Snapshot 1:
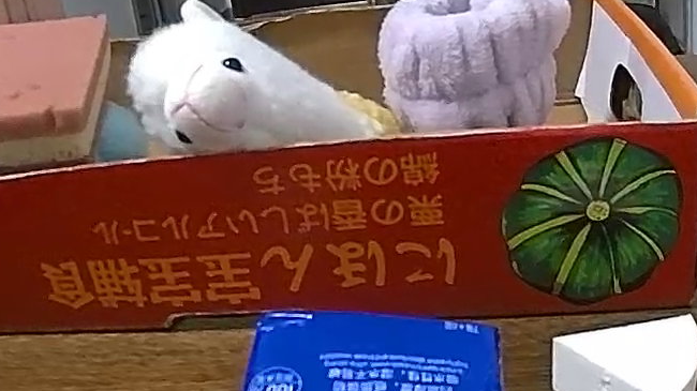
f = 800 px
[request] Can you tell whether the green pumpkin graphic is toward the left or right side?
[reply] right
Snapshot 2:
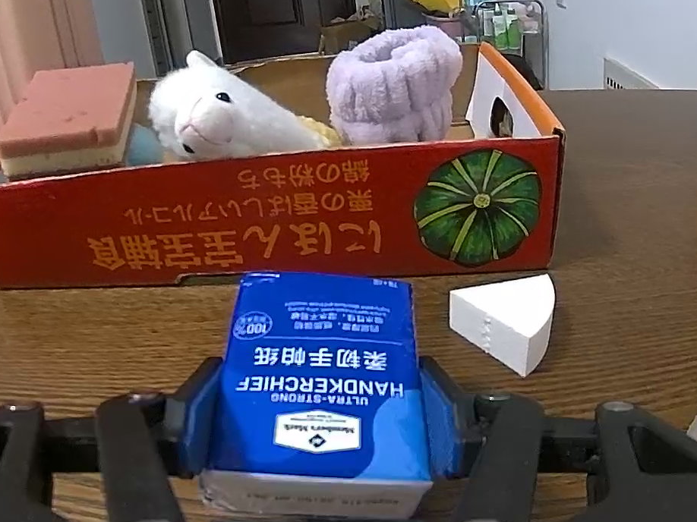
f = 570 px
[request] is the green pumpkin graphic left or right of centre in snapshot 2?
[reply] right
